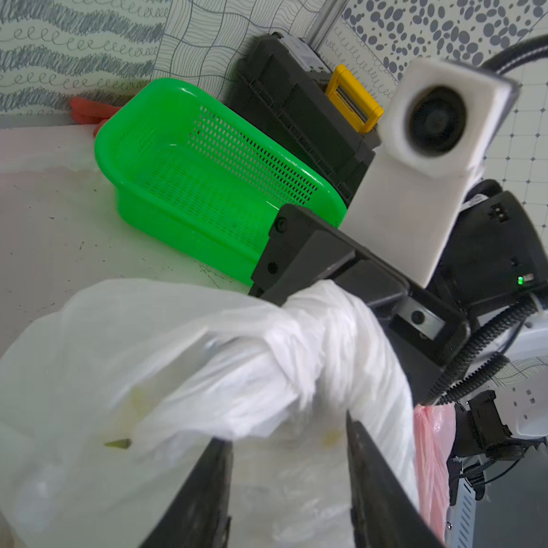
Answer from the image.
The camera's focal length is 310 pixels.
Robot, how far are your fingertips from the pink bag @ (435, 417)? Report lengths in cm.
23.6

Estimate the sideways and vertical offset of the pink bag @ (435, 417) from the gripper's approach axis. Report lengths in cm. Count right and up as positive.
[13.0, -15.0]

